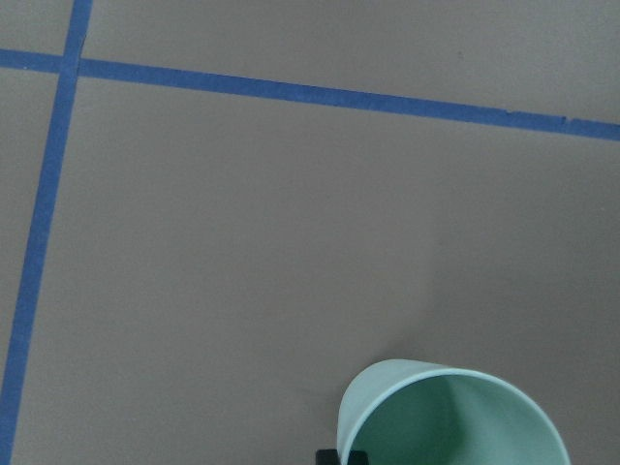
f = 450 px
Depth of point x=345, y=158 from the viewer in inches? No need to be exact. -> 9 in
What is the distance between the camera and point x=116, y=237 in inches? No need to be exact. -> 9 in
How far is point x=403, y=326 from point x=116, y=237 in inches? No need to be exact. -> 6 in
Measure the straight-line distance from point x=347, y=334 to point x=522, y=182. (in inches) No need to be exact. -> 5 in
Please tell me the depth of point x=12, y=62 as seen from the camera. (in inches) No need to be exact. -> 9 in
